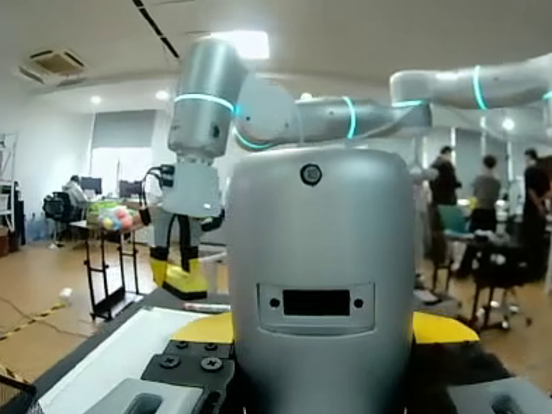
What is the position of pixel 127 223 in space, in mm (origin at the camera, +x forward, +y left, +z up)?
(1912, 1056, -130)

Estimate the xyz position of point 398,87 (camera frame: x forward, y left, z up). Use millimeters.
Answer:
(597, -272, 273)

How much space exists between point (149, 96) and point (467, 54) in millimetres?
4553

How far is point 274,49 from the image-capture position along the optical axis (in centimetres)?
310.1

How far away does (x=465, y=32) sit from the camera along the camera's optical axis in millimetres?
2074

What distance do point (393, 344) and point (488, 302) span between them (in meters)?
2.462

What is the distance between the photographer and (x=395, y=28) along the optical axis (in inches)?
91.87

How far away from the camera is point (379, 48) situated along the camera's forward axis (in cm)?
278.6

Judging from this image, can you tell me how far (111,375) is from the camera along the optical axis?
0.323m

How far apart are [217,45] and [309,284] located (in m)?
0.456

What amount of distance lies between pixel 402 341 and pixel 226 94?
0.436 m

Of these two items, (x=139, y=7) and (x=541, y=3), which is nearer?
(x=541, y=3)

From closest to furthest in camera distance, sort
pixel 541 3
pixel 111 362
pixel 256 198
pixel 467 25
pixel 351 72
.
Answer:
1. pixel 256 198
2. pixel 111 362
3. pixel 541 3
4. pixel 467 25
5. pixel 351 72

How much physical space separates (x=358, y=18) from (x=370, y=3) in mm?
282

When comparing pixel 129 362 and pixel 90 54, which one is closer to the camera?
pixel 129 362

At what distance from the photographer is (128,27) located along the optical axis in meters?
2.415

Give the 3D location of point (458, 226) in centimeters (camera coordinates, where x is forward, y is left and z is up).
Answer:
(206.4, -145.0, -18.0)

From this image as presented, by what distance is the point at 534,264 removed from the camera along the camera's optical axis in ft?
6.650

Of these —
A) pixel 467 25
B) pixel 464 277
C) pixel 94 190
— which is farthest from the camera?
pixel 94 190

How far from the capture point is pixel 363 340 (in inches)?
2.53

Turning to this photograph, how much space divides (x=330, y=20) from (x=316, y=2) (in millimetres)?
335

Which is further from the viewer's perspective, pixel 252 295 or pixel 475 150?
pixel 475 150

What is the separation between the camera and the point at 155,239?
17.29 inches
